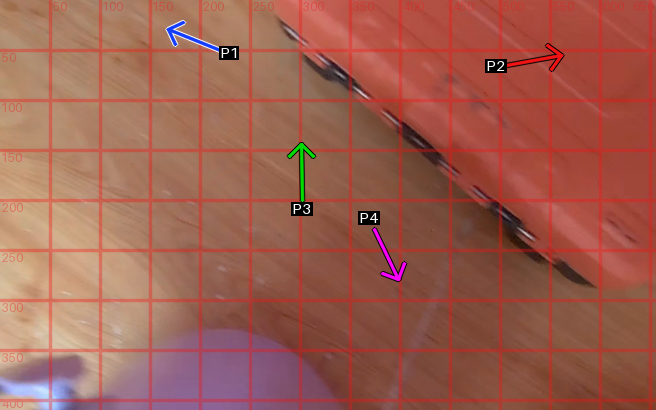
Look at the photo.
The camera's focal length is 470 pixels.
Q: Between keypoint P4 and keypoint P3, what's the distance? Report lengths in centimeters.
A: 10.8
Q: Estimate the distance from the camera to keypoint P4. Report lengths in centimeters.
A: 31.0
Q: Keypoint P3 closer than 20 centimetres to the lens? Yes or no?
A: No.
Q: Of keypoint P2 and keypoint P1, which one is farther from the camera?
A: keypoint P1
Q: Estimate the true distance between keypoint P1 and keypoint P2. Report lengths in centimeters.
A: 25.7
